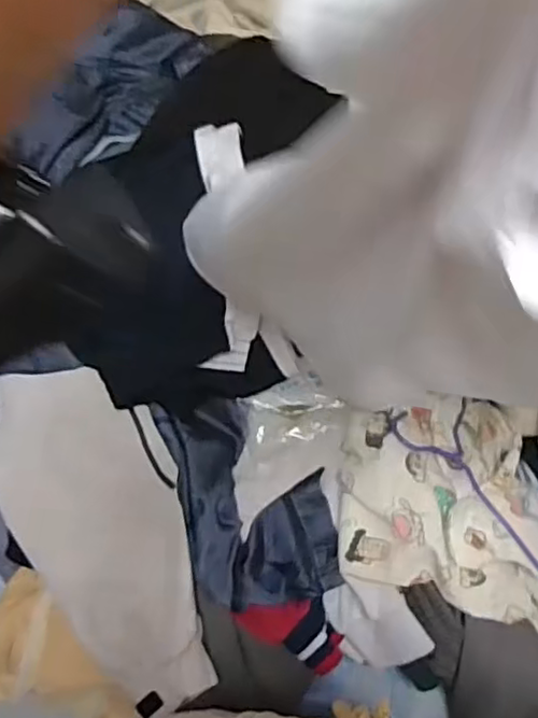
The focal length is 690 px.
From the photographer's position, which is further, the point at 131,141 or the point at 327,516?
the point at 131,141

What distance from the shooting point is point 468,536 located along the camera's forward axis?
0.654 m

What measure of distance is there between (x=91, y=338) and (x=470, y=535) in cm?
50.2

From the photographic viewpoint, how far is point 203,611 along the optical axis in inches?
29.86

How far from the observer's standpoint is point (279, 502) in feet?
2.461

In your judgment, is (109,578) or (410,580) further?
(109,578)

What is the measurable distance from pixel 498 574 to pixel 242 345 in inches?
14.16

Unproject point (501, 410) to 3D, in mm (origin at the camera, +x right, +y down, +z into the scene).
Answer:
(276, 63, 794)

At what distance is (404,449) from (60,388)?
0.403 metres

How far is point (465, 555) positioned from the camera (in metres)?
0.648

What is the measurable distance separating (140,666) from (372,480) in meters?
0.351

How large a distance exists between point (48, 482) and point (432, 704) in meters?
0.521

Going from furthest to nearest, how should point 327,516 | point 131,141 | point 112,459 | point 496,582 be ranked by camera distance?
point 131,141
point 112,459
point 327,516
point 496,582

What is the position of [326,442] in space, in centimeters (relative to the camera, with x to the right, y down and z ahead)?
(6.7, 9.9, 78.7)

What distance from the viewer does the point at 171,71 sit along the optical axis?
93.7 cm

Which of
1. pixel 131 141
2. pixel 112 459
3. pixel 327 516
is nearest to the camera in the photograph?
pixel 327 516

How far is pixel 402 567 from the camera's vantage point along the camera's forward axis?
65.0cm

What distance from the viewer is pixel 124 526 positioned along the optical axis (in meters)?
0.804

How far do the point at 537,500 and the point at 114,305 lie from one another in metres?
0.576

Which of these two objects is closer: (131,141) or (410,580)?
(410,580)

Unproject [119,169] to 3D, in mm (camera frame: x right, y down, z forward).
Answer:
(-187, -237, 908)

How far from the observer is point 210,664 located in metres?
0.753

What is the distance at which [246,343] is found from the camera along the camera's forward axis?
0.770 meters
